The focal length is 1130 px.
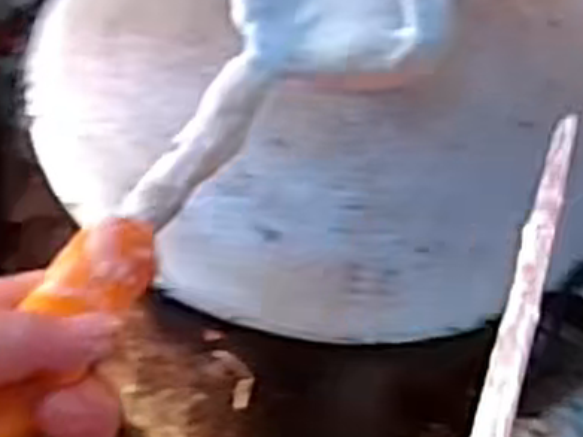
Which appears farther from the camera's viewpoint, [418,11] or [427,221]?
[427,221]

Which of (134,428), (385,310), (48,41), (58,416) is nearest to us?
(58,416)

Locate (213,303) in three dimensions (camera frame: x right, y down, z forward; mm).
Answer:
(-43, 48, 632)

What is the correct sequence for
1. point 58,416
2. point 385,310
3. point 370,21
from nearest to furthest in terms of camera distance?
1. point 58,416
2. point 370,21
3. point 385,310

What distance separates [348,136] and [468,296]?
12.1 centimetres

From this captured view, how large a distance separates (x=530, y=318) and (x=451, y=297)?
0.073 metres

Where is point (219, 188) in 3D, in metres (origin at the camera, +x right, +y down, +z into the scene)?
(-0.042, -0.018, 0.669)

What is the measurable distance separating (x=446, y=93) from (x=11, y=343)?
456 mm

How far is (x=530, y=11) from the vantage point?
761mm

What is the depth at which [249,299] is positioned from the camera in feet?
2.070

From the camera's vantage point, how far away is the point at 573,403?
2.424ft

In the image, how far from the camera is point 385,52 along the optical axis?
506 mm

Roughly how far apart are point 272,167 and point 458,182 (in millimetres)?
114

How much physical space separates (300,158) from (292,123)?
33 mm

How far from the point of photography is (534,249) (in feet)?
2.023

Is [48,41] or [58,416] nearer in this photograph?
[58,416]

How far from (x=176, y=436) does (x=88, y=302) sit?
527 mm

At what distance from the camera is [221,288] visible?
2.076ft

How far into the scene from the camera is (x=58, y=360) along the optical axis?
31.5 cm

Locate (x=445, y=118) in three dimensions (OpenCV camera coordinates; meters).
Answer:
(0.095, -0.062, 0.711)

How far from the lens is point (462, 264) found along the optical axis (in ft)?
2.196

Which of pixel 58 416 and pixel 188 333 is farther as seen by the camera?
pixel 188 333

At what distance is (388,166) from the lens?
68.6cm
